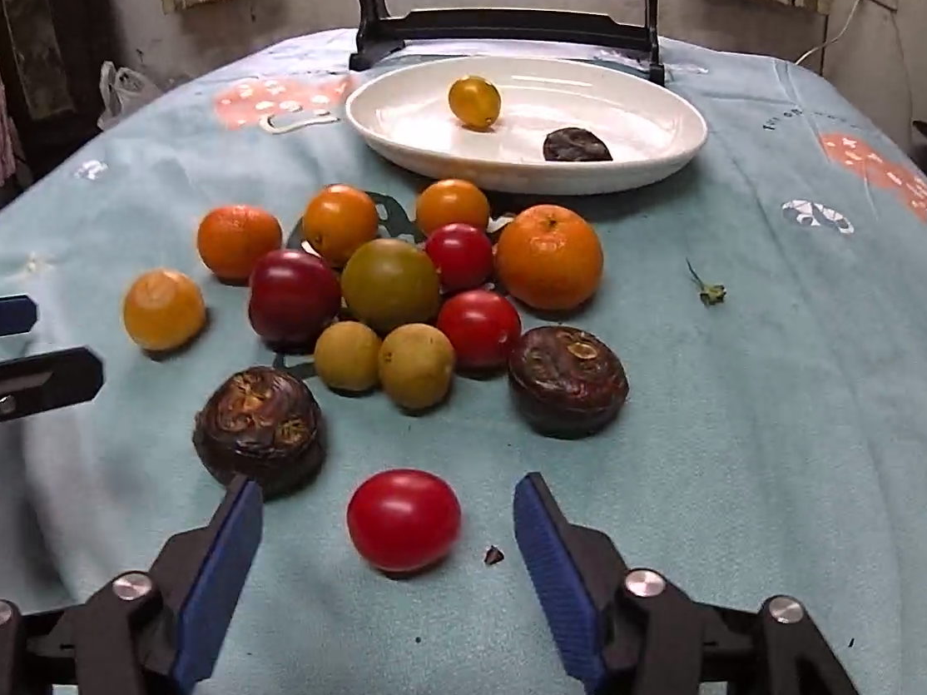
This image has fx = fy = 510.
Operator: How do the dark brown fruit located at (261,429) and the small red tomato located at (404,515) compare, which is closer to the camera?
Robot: The small red tomato is nearer the lens.
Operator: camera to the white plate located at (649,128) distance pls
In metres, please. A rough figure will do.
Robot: Roughly 0.32 metres from the viewpoint.
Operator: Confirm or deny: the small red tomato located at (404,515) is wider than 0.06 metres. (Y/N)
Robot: N.
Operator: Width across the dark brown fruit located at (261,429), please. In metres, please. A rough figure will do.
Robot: Roughly 0.04 metres.
